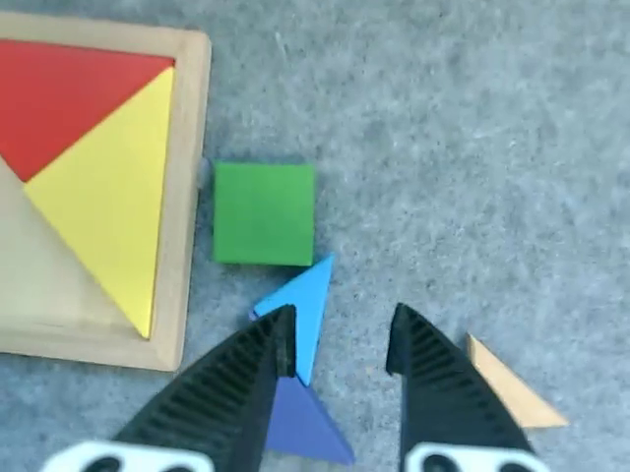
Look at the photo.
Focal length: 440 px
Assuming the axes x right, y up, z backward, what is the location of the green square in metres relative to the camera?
(-0.022, 0.012, -0.157)

